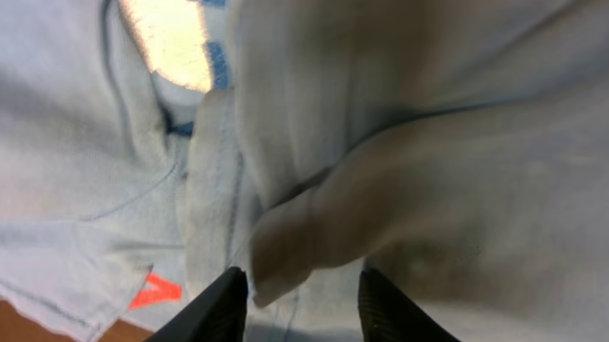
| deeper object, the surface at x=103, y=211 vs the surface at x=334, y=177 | The surface at x=103, y=211 |
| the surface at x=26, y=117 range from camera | 110 mm |
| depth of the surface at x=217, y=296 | 72 mm |
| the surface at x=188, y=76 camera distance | 104 mm |
